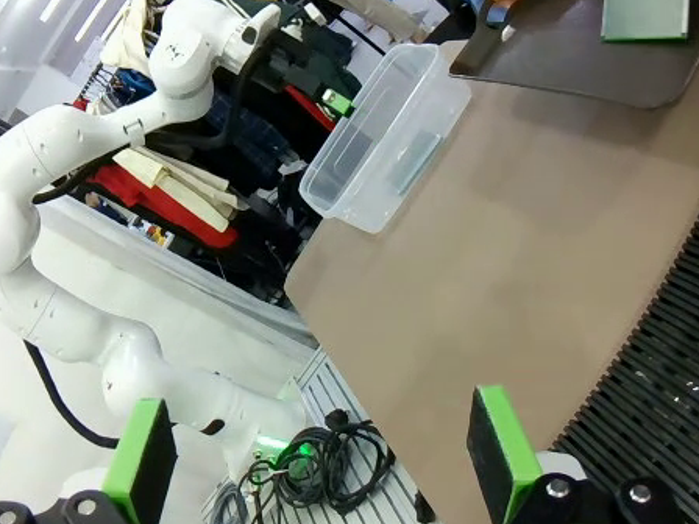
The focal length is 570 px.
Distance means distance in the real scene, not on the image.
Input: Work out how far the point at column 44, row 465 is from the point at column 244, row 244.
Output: 1.27m.
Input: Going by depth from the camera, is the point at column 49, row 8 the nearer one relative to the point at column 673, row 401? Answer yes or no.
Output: No.
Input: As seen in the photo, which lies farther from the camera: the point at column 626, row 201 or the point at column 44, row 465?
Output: The point at column 44, row 465.
